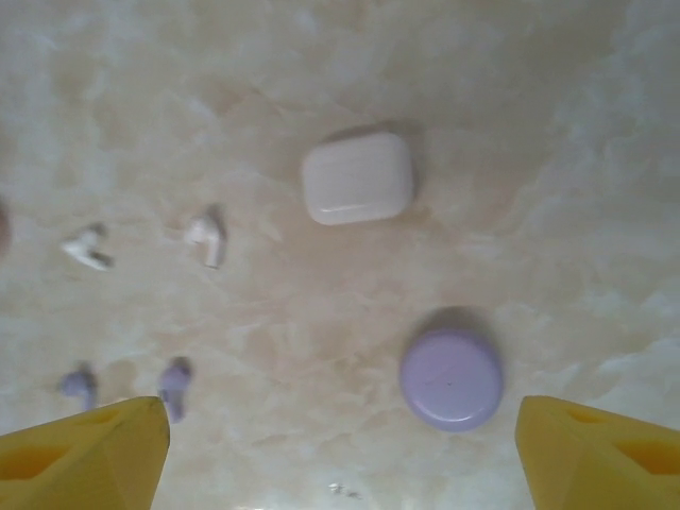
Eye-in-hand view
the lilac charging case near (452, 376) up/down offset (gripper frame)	6.2 centimetres down.
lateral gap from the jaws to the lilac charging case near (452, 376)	5.2 centimetres to the right.
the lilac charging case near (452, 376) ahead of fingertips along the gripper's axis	8.3 centimetres.
